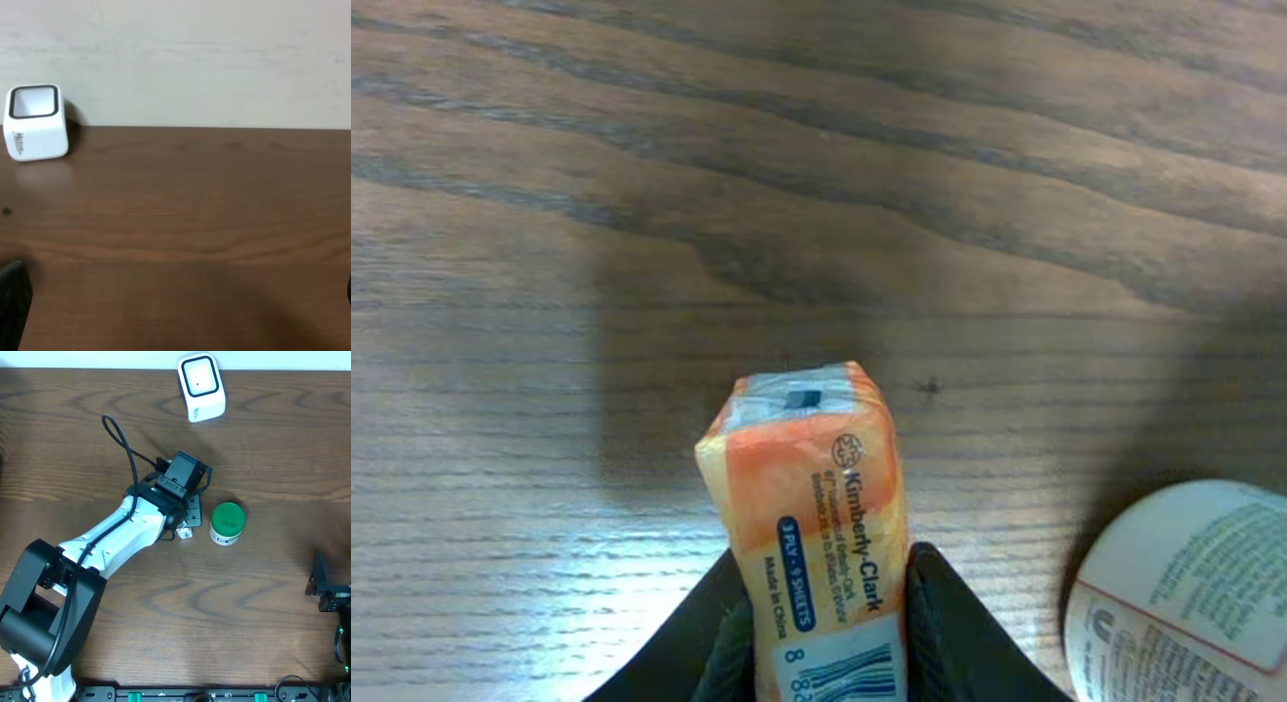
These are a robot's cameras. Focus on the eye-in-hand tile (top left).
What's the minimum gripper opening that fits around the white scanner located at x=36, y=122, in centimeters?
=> 8.5 centimeters
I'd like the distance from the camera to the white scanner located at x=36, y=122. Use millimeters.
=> 467 millimeters
